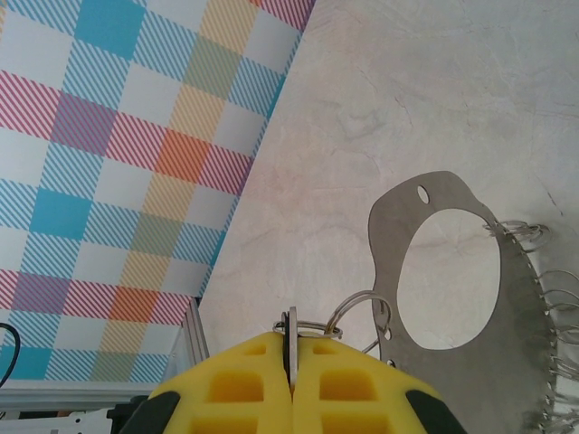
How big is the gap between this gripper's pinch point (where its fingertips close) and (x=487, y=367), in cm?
19.4

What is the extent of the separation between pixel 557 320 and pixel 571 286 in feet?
0.068

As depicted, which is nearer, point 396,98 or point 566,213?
point 566,213

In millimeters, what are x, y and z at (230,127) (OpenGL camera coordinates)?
(-109, 179, -703)

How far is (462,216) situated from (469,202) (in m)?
0.011

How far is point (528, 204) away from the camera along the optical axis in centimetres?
22.7

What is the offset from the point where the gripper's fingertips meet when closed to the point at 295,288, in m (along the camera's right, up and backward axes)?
(0.011, -0.053, -0.351)

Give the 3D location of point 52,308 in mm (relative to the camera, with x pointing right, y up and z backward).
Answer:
(-470, -184, -713)

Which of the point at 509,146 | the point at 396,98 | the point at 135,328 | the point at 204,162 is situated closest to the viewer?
the point at 509,146

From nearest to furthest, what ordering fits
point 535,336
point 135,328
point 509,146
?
1. point 535,336
2. point 509,146
3. point 135,328

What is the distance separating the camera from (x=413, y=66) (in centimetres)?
35.3

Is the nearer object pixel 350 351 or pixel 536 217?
pixel 350 351

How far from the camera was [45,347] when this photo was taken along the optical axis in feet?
2.425

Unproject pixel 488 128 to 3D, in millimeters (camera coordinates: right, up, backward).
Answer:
(153, 67, -265)

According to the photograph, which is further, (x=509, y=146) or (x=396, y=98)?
(x=396, y=98)

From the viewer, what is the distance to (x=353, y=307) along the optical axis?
34.4 centimetres

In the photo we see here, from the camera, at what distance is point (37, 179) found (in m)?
0.617

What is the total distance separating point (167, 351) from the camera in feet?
2.800

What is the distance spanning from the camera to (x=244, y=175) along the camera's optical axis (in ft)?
2.469

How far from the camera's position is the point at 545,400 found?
0.639 ft

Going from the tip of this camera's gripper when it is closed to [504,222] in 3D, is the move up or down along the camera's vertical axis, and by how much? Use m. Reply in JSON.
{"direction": "up", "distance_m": 0.032}

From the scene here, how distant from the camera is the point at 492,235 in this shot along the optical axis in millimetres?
243

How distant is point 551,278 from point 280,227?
353mm

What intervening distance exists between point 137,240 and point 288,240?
38.3 cm

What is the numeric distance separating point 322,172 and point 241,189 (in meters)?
0.338

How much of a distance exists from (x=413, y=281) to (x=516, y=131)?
133 millimetres

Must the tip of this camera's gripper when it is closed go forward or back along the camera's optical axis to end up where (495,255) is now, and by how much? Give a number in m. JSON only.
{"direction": "forward", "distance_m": 0.145}
